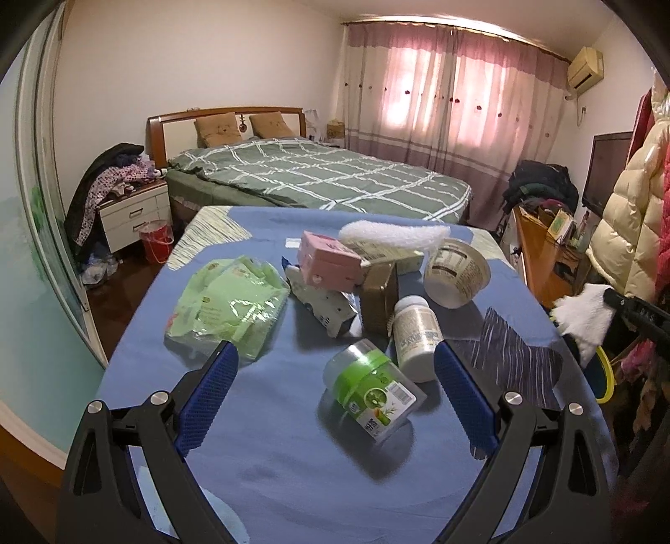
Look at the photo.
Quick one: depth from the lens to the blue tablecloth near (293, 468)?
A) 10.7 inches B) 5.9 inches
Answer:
B) 5.9 inches
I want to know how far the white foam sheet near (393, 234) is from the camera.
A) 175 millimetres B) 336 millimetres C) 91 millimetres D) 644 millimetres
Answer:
B) 336 millimetres
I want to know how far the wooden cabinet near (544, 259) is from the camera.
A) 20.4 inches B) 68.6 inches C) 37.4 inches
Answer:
C) 37.4 inches
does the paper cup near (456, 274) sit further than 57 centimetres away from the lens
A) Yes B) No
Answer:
B) No
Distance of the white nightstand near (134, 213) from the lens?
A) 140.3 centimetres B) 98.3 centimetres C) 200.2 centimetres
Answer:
A) 140.3 centimetres
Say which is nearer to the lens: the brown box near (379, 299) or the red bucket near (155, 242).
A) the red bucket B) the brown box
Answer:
B) the brown box
